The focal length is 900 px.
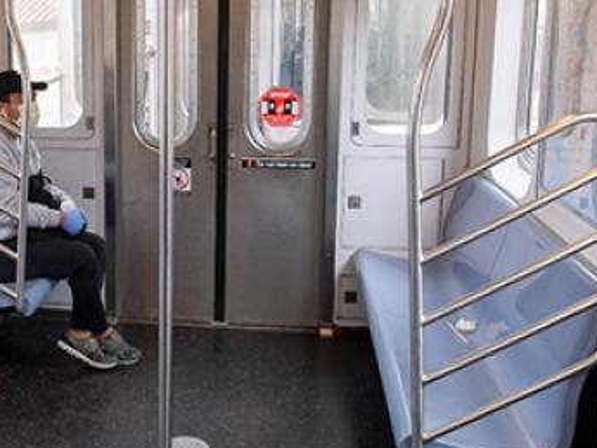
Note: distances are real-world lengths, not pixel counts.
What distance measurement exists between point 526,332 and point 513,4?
251 centimetres

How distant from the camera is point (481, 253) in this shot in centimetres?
456

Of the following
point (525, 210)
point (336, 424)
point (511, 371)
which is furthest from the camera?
point (336, 424)

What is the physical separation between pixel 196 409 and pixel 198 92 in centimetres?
192

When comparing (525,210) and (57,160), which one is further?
(57,160)

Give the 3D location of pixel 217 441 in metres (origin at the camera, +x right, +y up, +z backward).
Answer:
(-0.38, -1.01, -4.20)

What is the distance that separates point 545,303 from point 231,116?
2.43 metres

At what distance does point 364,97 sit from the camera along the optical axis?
5.35 metres

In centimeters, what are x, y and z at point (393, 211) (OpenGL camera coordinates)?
(55, 8, -547)

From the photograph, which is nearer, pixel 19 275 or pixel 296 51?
pixel 19 275

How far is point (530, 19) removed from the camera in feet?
15.9

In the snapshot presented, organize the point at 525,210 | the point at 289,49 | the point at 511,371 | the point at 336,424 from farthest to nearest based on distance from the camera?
the point at 289,49 → the point at 336,424 → the point at 511,371 → the point at 525,210

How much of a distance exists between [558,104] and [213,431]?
2.16 m

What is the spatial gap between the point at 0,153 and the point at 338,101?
197cm

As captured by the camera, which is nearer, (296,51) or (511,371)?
(511,371)

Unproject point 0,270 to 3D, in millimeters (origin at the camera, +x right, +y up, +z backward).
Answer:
(-1551, -248, -4553)

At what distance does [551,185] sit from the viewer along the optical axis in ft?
13.3

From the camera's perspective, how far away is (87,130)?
5377mm

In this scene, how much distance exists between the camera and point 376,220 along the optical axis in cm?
549

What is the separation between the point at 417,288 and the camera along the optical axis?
2.71 metres

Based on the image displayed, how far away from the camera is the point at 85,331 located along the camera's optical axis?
16.2ft

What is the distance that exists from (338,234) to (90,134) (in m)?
1.62

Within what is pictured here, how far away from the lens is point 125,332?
5.50 meters
